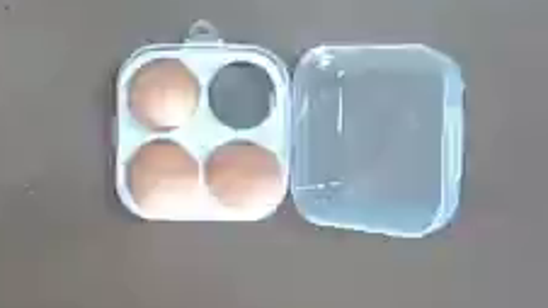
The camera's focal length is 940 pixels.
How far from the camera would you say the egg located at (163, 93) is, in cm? 54.6 centimetres
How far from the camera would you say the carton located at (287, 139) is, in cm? 55.6 centimetres
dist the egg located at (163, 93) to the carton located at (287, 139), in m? 0.078 metres
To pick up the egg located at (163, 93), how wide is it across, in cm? 3.9 centimetres
